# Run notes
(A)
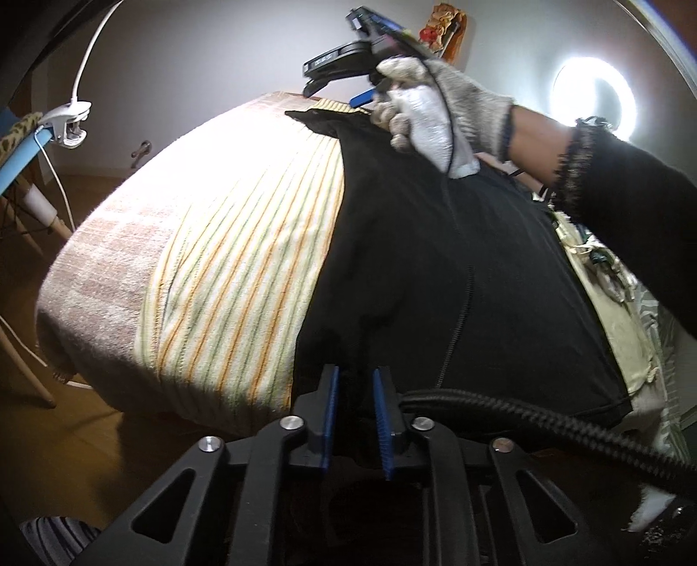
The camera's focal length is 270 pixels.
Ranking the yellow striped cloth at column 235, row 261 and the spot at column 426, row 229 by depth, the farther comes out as the spot at column 426, row 229.
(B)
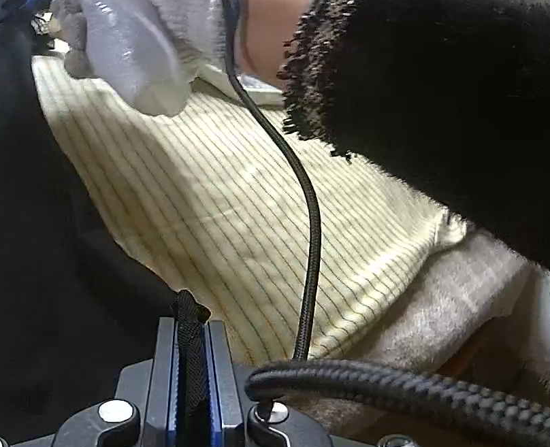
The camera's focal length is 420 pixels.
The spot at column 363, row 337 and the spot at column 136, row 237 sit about 0.133 metres from each other.
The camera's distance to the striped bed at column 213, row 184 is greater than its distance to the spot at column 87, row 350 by 0.120 metres.
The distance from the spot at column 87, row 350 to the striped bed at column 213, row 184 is 0.142 metres.
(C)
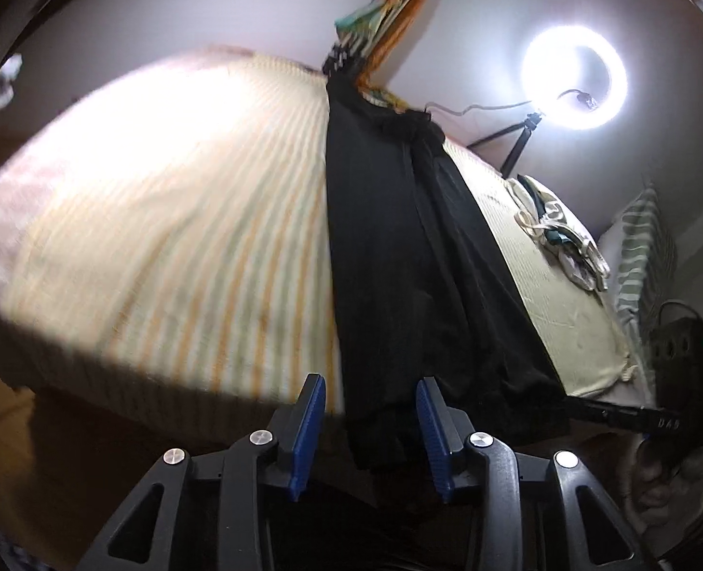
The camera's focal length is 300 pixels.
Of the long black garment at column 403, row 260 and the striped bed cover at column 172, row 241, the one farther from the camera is the long black garment.
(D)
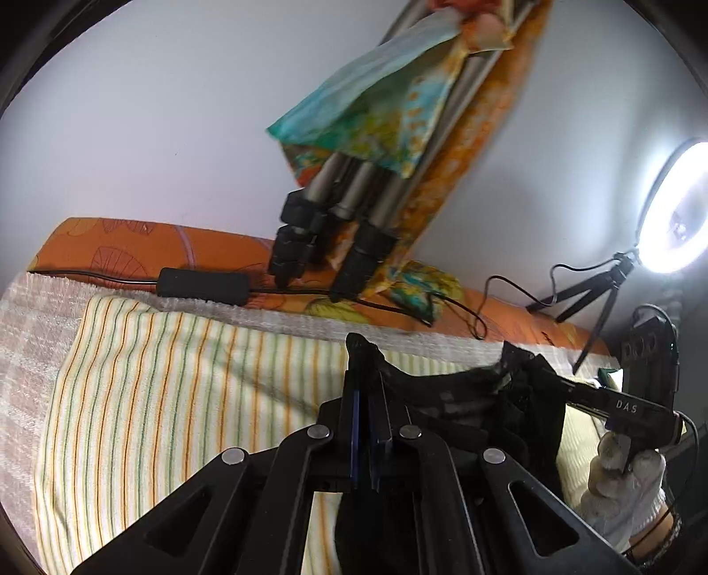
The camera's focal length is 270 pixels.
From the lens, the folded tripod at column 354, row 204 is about 0.175 metres away.
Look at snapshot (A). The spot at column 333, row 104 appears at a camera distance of 0.431 metres.
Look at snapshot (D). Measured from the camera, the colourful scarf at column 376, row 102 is 0.109 metres away.
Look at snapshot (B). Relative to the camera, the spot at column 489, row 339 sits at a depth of 0.632 metres.
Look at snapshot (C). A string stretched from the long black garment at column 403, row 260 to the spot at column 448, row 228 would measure 0.077 metres.
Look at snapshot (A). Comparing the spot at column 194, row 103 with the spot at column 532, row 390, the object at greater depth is the spot at column 194, row 103.
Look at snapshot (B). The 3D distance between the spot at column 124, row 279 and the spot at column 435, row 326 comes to 0.212 metres.
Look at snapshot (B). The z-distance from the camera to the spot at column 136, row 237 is 0.193 metres.
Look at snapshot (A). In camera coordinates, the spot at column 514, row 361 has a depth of 0.163 metres.
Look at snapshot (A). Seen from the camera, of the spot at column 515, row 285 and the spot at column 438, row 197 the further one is the spot at column 438, row 197.
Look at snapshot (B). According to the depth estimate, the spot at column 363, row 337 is 0.223 metres from the camera.
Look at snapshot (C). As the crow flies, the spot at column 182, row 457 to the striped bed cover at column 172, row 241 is 0.121 metres.
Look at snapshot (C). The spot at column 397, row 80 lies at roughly 0.533 metres from the camera.
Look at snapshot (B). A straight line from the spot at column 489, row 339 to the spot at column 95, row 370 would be 0.680 metres long.
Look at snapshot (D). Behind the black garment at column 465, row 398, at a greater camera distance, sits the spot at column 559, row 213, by 0.054 metres.
